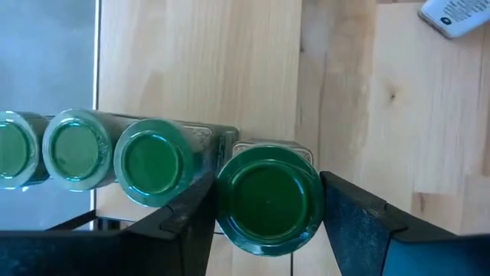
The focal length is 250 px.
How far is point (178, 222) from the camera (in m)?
0.06
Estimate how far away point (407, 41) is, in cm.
23.3
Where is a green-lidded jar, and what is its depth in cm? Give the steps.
Position in the image: (23, 125)
Edges: (24, 112), (24, 185)
Size in pixels = 185 - 112 = 73 px
Real size ~ 4.2 cm
Distance from the camera = focal length * real size / size in pixels = 250 * 4.2 / 73 = 14.4 cm
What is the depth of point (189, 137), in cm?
12.7
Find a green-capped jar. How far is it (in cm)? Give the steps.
Position in the image: (84, 131)
Edges: (76, 190), (93, 110)
Size in pixels = sqrt((93 - 76)**2 + (190 - 110)**2) = 82 px
Real size ~ 4.3 cm
Distance from the camera = focal length * real size / size in pixels = 250 * 4.3 / 82 = 13.1 cm
